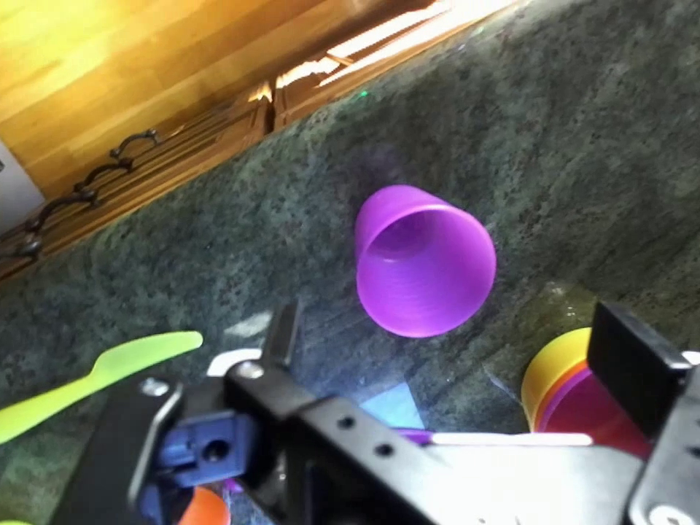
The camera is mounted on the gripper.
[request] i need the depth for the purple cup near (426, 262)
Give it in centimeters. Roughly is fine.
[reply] 36
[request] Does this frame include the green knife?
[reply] yes
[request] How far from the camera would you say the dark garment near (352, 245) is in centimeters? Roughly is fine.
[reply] no dark garment visible
